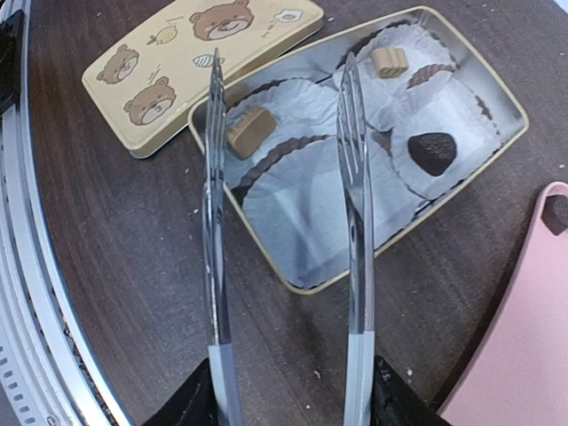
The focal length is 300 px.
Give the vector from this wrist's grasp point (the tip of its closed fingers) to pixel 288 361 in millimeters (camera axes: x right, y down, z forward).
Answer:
(-1, 38, 77)

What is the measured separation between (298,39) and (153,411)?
0.295 m

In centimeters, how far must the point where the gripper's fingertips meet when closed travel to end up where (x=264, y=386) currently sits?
9.3

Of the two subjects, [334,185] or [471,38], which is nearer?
[334,185]

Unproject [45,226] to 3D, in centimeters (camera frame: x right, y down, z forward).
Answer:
(-19.3, 1.3, 18.6)

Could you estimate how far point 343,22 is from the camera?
223mm

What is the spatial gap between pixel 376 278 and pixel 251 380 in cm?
10.1

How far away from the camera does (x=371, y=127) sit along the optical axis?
0.190 meters

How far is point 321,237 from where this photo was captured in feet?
0.589

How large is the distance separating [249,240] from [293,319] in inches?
2.16

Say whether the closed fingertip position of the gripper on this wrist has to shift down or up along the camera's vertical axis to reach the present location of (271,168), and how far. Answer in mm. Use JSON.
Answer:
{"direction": "up", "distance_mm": 78}

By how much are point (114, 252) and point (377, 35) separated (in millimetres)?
237

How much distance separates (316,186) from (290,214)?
2.3 centimetres

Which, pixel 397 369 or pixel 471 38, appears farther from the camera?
pixel 471 38

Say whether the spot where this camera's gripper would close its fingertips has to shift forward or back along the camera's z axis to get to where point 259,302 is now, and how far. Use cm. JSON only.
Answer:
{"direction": "forward", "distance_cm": 8.5}

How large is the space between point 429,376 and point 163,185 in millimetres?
221

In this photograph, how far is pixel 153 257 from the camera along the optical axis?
18.2 cm

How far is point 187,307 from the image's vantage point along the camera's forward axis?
176 millimetres

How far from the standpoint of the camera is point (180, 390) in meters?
0.069

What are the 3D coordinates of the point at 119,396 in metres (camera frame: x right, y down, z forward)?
(-0.119, 0.130, 0.161)

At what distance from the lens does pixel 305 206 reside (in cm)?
18.3

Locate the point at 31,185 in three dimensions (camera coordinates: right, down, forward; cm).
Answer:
(-22.1, -2.2, 19.3)

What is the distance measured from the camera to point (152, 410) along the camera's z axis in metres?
0.160

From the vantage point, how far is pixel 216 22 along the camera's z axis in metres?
0.210

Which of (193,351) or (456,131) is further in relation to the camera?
(456,131)
